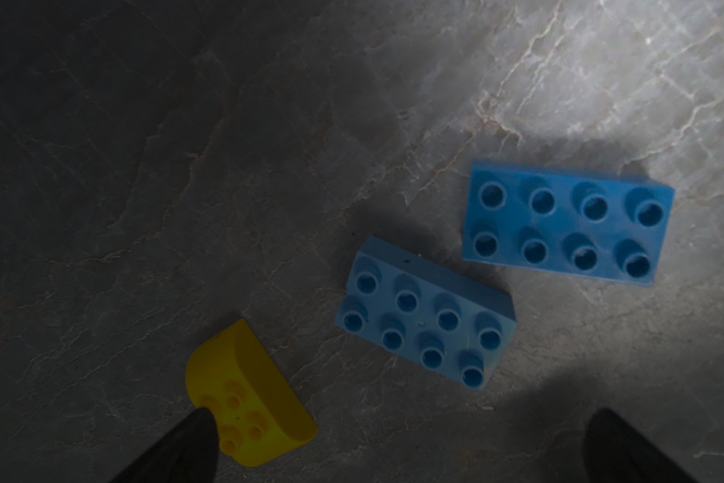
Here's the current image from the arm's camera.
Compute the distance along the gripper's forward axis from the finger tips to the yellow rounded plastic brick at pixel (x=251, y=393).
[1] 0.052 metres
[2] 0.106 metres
1
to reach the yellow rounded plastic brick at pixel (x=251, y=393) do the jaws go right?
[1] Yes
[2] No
2
